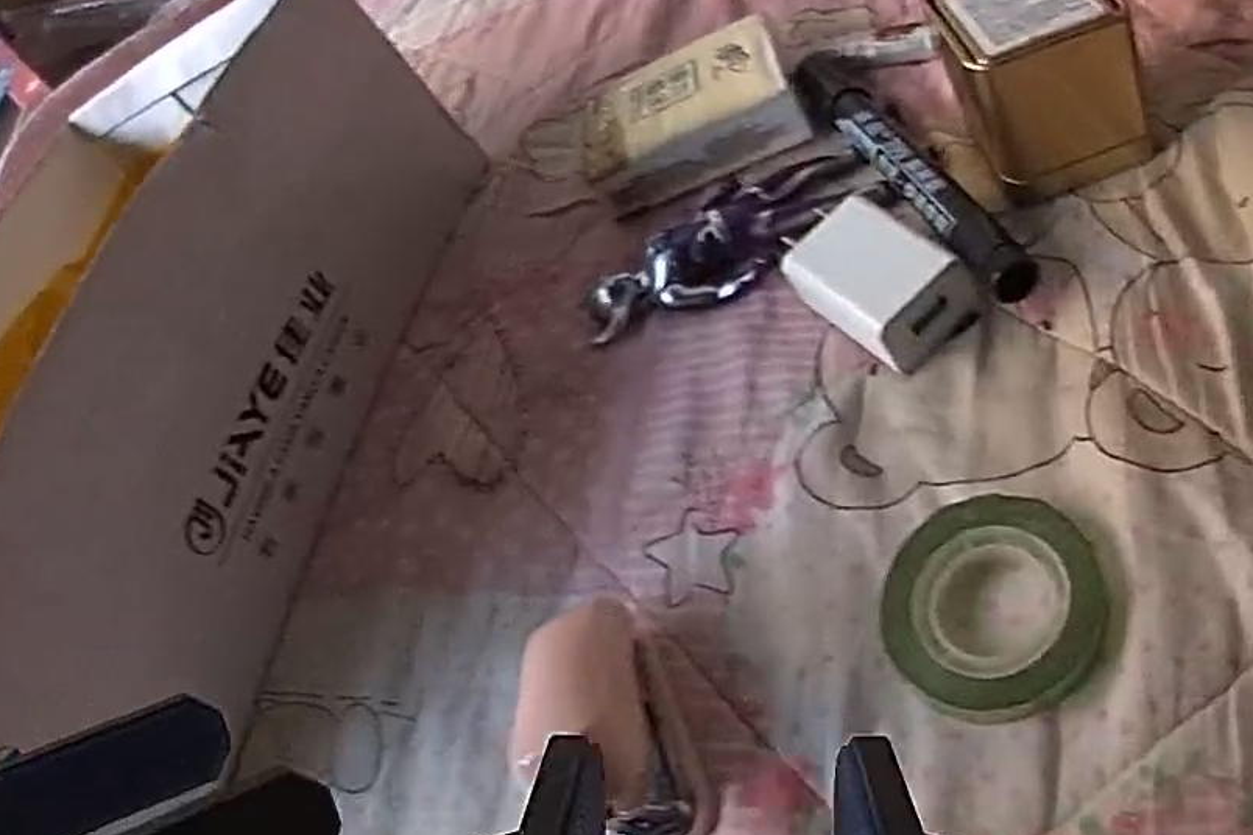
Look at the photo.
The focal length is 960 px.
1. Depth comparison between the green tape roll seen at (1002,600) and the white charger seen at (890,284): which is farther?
The white charger, it's more distant.
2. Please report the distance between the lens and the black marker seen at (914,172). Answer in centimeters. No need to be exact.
It's about 25 cm away.
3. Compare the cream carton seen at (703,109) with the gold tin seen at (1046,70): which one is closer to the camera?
The gold tin is in front.
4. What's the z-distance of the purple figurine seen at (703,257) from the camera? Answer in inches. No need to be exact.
It's about 11 in away.
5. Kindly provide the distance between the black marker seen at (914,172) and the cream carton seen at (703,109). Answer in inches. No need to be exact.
Roughly 3 in in a straight line.
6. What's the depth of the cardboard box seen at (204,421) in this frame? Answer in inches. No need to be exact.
Somewhere near 11 in.
